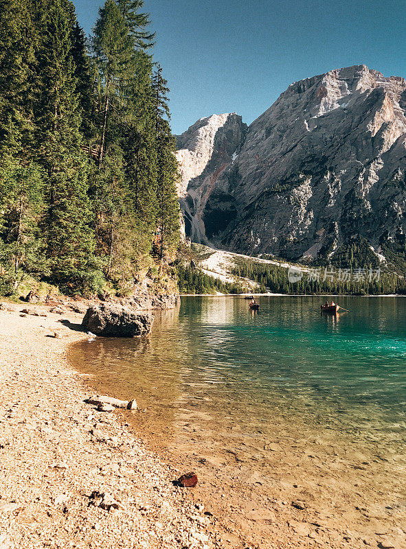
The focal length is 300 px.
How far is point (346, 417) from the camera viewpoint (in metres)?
11.3

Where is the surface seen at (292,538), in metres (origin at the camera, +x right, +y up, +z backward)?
(1.64, -4.83, -5.40)

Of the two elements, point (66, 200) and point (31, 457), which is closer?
point (31, 457)

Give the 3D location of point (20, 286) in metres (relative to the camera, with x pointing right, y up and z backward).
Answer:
(-18.12, -1.20, -29.44)

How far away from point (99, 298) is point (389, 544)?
122 ft

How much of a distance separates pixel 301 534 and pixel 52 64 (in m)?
49.1

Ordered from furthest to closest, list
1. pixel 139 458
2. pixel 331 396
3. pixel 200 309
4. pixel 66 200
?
pixel 200 309 → pixel 66 200 → pixel 331 396 → pixel 139 458

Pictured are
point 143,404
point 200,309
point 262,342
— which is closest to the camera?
point 143,404

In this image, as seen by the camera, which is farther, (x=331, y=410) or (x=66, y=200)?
(x=66, y=200)

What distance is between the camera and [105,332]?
26500mm

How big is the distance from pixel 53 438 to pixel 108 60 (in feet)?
176

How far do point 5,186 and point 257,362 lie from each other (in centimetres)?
2734

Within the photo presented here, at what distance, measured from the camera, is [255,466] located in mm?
7668

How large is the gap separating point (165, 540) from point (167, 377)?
10.3 metres

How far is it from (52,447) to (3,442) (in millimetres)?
1084

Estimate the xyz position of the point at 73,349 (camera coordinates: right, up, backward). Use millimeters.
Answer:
(-8630, -5000, -19656)

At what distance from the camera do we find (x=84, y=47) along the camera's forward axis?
4572 cm

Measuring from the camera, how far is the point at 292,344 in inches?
1112

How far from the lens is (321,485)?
7.07m

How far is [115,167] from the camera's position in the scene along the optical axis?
4281 centimetres

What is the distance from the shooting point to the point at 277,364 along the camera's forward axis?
19844 mm

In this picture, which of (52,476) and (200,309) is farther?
(200,309)

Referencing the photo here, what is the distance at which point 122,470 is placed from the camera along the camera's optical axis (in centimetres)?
686
